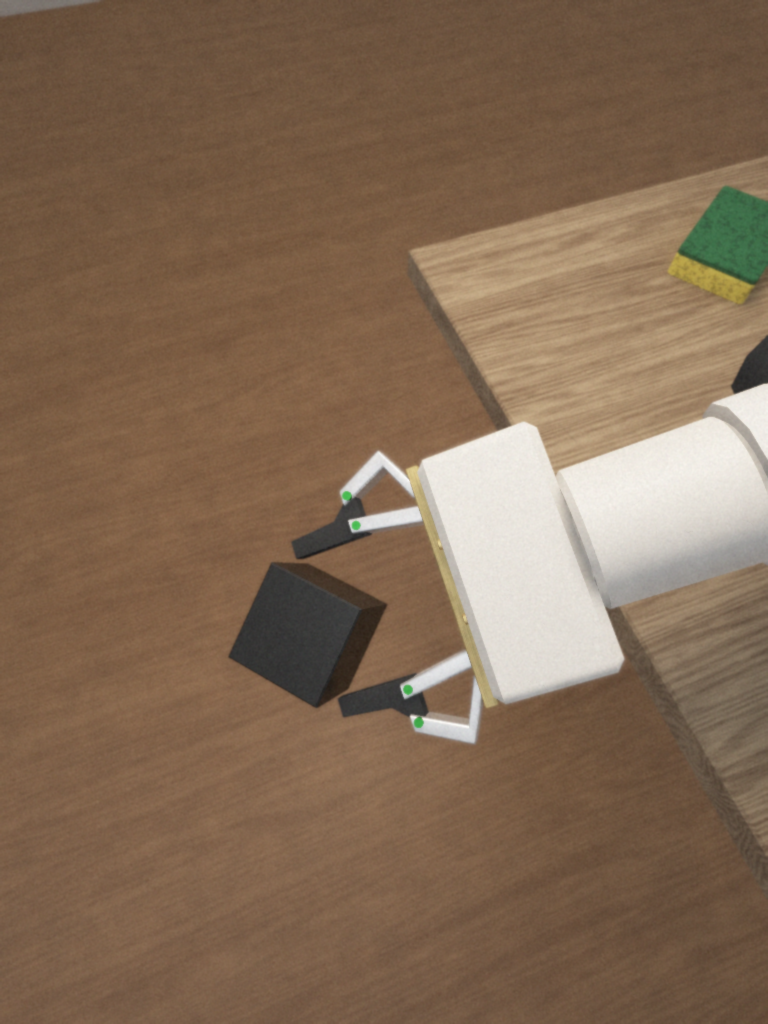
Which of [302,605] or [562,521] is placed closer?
[562,521]

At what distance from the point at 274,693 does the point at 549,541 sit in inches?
40.67

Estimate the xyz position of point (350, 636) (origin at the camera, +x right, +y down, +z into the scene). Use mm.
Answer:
(-15, 55, 272)

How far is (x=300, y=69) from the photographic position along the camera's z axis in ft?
7.30

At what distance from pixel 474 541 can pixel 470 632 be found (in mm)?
42

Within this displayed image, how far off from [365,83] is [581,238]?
2076 mm

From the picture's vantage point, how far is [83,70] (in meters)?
2.22

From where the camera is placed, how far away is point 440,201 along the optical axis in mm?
1883

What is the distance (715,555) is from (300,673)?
6.98 inches

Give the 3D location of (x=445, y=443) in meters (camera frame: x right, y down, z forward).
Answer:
(0.146, -0.162, 1.466)

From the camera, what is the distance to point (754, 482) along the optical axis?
229 millimetres

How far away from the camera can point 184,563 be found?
1.32 metres

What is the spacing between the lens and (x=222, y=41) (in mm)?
2314

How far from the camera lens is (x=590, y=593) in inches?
9.89

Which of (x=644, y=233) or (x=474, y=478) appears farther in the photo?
(x=644, y=233)

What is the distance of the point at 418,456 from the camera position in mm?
1448

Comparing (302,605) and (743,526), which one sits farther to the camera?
(302,605)

